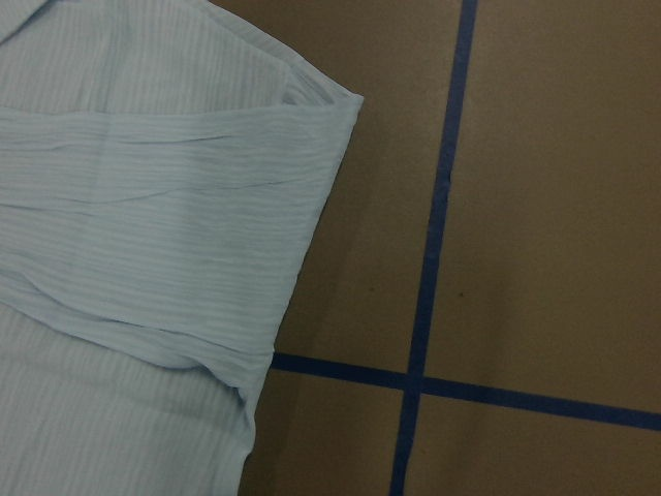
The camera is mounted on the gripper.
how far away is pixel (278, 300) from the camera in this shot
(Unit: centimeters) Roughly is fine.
Roughly 29 centimeters.
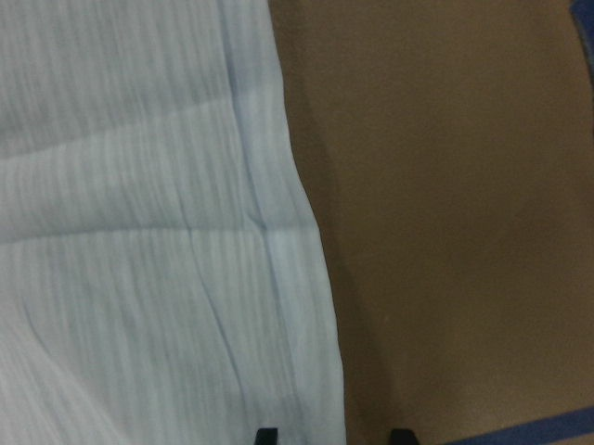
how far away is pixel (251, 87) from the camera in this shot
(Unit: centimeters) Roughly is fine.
Roughly 14 centimeters.
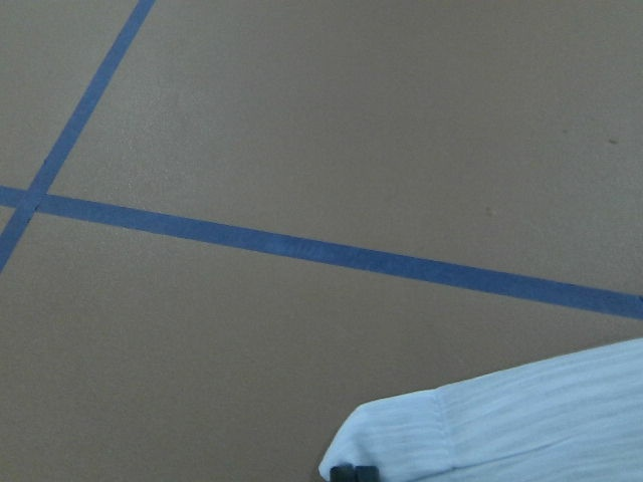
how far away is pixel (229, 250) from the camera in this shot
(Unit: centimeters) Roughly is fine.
Roughly 21 centimeters.
